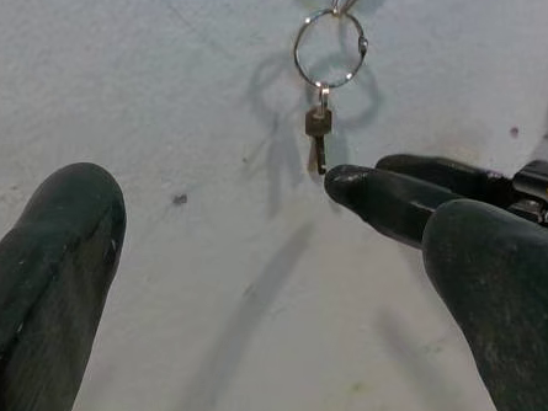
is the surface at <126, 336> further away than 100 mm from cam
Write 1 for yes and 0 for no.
1

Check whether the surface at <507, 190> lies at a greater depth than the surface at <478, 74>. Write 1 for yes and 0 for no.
0

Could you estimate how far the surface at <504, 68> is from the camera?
Roughly 324 mm

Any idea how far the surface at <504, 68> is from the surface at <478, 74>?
Roughly 20 mm

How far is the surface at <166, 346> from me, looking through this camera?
Roughly 319 mm

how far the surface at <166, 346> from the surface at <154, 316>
Roughly 26 mm

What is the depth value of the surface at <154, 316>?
Roughly 305 mm

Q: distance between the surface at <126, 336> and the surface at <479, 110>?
Roughly 265 mm

